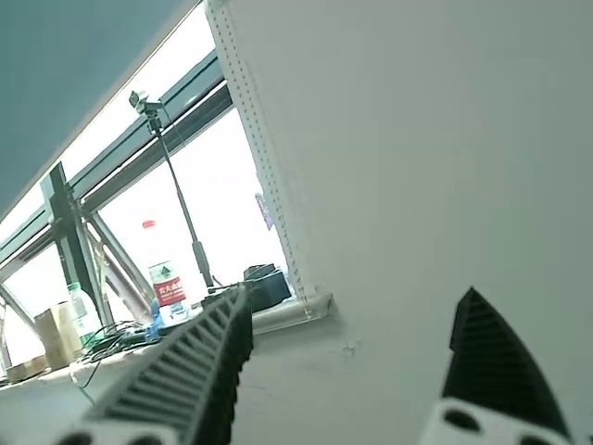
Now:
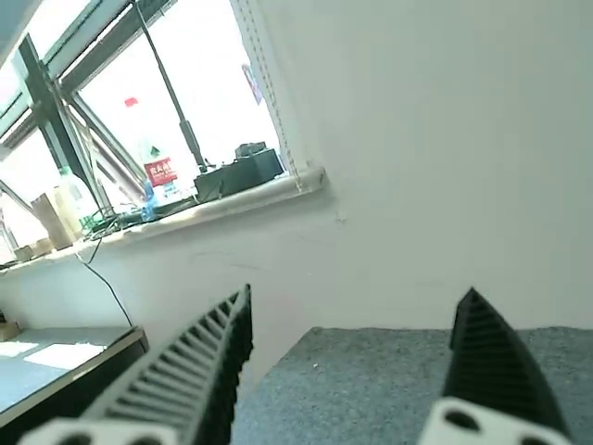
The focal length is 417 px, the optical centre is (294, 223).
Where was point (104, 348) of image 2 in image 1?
out of view
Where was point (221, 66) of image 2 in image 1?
[236, 193]
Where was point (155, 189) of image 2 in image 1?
[162, 309]
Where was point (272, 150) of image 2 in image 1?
[281, 273]
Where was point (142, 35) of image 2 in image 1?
[164, 163]
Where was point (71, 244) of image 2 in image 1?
[68, 364]
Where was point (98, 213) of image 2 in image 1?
[101, 332]
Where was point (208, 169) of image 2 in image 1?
[217, 290]
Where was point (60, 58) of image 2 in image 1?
[85, 182]
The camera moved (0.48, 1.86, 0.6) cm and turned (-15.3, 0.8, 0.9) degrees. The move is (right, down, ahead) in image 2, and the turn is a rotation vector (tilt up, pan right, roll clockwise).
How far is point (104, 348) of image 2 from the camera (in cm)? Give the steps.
Match in image 1: out of view, so can't triangulate
Depth ≈ 107.2 cm
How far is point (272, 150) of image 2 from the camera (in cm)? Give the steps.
Match in image 1: (281, 273)
Lens distortion: small
Corrected for the turn = (281, 273) rotated by (15.3, -0.8, -0.9) degrees = (275, 161)
Parallax in y = 161 - 150 = 11 px
Pixels from centre = 161 - 223 = -62 px
Depth = (focal length * move down - pixels from centre * move ahead) / parallax = (417 * 1.86 - (-62) * 0.6) / 11 = (775.62 - (-37.2)) / 11 = 812.82 / 11 = 73.9 cm
